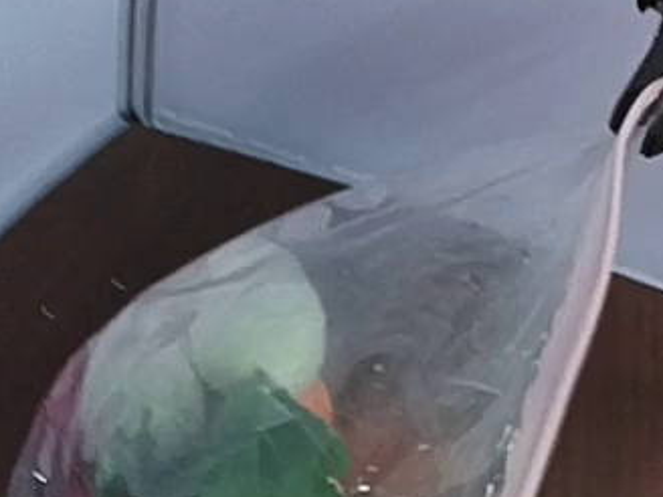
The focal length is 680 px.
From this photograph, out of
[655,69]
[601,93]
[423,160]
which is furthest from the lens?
[423,160]

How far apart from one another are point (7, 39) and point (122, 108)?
0.213m

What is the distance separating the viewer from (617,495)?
1.300 feet

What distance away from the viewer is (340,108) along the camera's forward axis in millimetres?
673

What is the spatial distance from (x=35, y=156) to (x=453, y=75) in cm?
39.6

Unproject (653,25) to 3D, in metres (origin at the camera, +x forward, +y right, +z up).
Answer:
(0.528, 0.272, 0.203)

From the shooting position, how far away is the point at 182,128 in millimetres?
735

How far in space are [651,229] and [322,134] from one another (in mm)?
349

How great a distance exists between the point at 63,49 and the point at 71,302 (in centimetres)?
25.4

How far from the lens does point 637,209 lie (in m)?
0.621

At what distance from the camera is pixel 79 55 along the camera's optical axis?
0.619m

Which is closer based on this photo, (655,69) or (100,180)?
(655,69)

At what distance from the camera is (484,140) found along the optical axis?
2.102 feet

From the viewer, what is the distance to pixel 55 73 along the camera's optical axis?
590mm

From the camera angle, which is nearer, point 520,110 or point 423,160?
point 520,110

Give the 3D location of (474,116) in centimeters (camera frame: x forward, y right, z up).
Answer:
(63.1, 13.3, 12.7)

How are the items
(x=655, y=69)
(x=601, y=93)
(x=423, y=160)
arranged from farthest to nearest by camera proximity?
(x=423, y=160), (x=601, y=93), (x=655, y=69)

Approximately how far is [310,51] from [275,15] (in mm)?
50

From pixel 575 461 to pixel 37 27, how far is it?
0.553 m

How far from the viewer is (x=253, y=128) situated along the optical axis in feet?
2.353

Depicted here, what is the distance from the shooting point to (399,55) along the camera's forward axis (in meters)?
0.624

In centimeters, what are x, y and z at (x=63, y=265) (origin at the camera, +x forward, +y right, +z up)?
(50.7, -21.0, -1.0)
